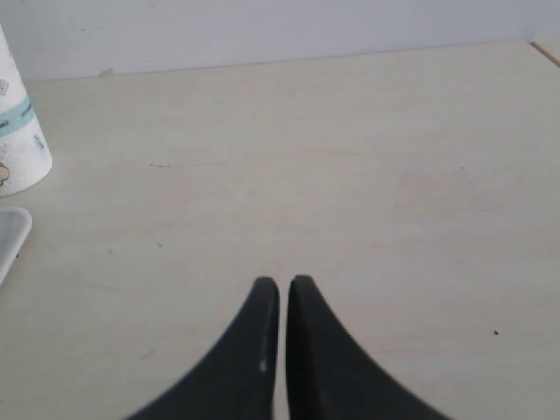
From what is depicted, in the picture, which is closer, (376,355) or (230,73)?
(376,355)

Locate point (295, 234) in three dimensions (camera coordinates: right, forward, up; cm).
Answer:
(1.3, 37.8, -1.9)

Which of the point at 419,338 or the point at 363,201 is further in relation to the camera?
the point at 363,201

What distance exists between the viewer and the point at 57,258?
14.95 inches

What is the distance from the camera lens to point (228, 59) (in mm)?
646

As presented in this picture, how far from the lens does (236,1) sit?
59.5 centimetres

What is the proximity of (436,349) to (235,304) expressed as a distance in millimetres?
134

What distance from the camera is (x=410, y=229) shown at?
373 millimetres

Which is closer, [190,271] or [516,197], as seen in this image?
[190,271]

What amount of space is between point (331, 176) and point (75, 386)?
0.262 metres

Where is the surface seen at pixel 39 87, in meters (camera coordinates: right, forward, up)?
(-0.330, 0.643, 0.169)

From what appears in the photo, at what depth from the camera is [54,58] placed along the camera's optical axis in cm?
64.0

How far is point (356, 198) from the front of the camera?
0.408 meters

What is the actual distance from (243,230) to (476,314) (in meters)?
0.184

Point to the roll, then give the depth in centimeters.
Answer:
[9,139], 42.5 centimeters

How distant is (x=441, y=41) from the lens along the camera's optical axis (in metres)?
0.637

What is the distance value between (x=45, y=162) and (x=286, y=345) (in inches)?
17.16

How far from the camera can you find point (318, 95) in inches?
22.24
